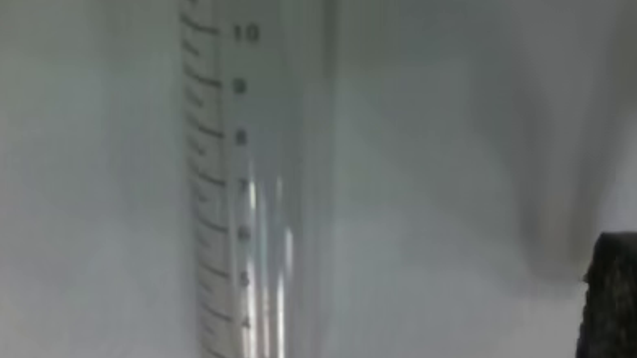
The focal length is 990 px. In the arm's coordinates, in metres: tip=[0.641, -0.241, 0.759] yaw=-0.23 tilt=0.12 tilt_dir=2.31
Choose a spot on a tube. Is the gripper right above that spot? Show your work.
Tube: pixel (248, 85)
Where the gripper would land: (231, 198)
Gap right in the image ~ 0.002 m
Gap up in the image ~ 0.018 m
Image right, in the arm's axes = (cos(yaw), sin(yaw)) = (cos(-0.23), sin(-0.23)) = (0.974, -0.228)
Image up, in the arm's axes = (-sin(yaw), cos(yaw)) = (0.228, 0.974)
Move = gap right * image right + gap up * image up = 0.002 * (0.974, -0.228) + 0.018 * (0.228, 0.974) = (0.006, 0.017) m
New position = tip + move = (0.641, -0.241) + (0.006, 0.017) = (0.647, -0.224) m
Distance to move = sqrt(0.006**2 + 0.017**2) = 0.018 m
Lined up (within 0.02 m)? 0.018 < 0.02, so yes
